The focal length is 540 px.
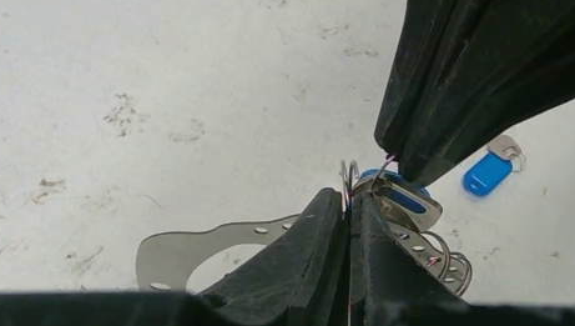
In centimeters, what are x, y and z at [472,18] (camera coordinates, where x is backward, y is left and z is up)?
(-9.4, -3.4, 2.7)

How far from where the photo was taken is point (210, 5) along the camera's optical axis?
0.464 metres

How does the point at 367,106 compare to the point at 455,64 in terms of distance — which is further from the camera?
the point at 367,106

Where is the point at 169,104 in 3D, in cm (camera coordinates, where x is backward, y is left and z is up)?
(-40.5, 8.3, 4.3)

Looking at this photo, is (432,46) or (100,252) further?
(100,252)

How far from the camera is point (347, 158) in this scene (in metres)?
0.386

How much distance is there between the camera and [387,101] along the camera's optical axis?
12.6 cm

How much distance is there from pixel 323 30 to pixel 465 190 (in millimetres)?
183

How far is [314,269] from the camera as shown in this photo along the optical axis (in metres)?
0.092

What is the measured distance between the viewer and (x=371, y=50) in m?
0.447

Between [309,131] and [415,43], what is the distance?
28.8 cm

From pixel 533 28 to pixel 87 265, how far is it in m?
0.307

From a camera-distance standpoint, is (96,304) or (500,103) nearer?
(96,304)

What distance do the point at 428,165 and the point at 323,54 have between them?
0.331m

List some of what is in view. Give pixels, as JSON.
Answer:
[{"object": "thin wire keyring", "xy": [347, 172]}, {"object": "blue-headed key", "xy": [399, 199]}]

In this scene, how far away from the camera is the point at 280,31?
453 mm

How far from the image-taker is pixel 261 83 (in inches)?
16.55

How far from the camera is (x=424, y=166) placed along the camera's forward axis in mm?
124
